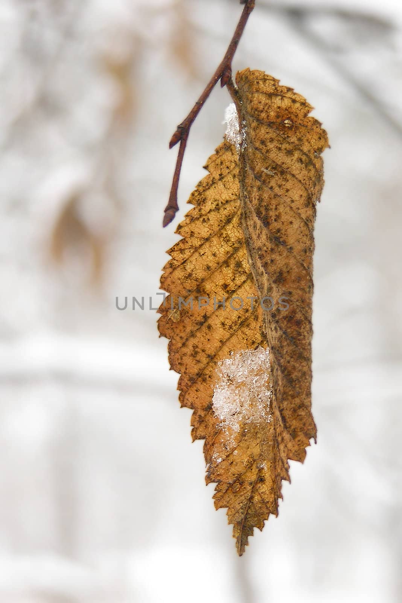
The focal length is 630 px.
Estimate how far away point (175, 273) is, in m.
0.107
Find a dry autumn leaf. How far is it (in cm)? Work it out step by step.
Location: (241, 297)
Edges: (238, 550), (263, 72)
Size in pixels = √((263 - 238)² + (550 - 72)²) = 479 px
Real size ≈ 8.2 cm
Depth = focal length × real size / size in pixels = 630 × 8.2 / 479 = 10.8 cm
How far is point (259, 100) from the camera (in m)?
0.107
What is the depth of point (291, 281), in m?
0.109
